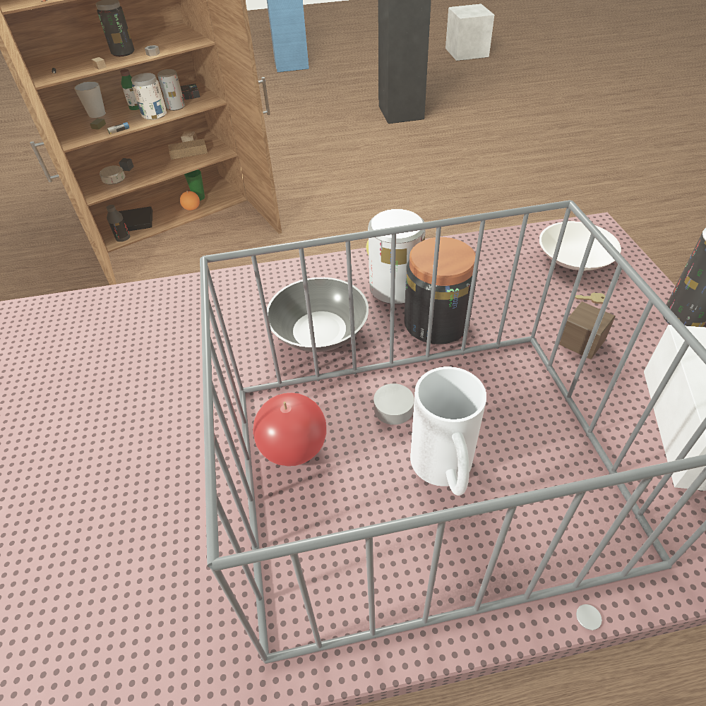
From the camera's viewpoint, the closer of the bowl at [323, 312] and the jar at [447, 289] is the jar.
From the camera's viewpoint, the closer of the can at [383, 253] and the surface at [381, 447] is the surface at [381, 447].
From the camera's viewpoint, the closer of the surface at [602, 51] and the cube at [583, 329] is the cube at [583, 329].
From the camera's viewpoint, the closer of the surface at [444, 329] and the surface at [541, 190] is the surface at [444, 329].
